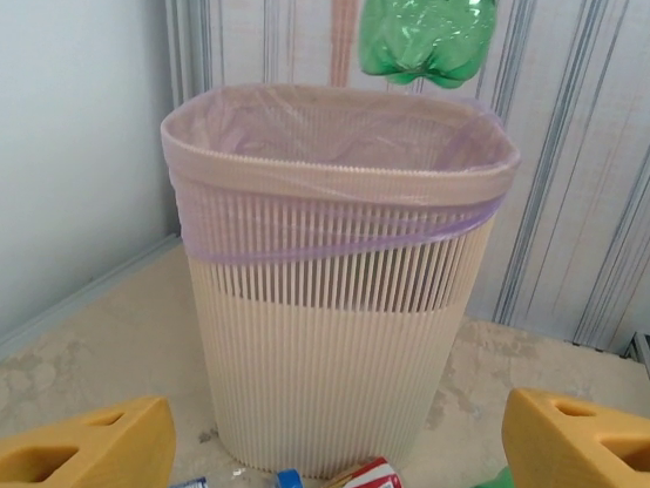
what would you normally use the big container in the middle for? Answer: holding trash
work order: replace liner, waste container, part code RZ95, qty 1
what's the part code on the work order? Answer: RZ95
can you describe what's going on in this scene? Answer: a beige ribbed bin lined with a thin purple bag stands on a worn floor near a corner, with striped wallpaper behind it. a green see-through plastic bottle shows at the top of the view, and a few bits of colorful litter lie along the bottom edge. two yellow-orange gripper fingers poke in from the lower left and right.
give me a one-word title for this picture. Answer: trash
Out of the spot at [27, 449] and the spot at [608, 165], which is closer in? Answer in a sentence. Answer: Of the two, the spot at [27, 449] and the spot at [608, 165], the one nearest the camera is the spot at [27, 449].
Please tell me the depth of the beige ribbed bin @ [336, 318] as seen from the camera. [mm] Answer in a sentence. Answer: The beige ribbed bin @ [336, 318] is at a depth of 309 millimeters.
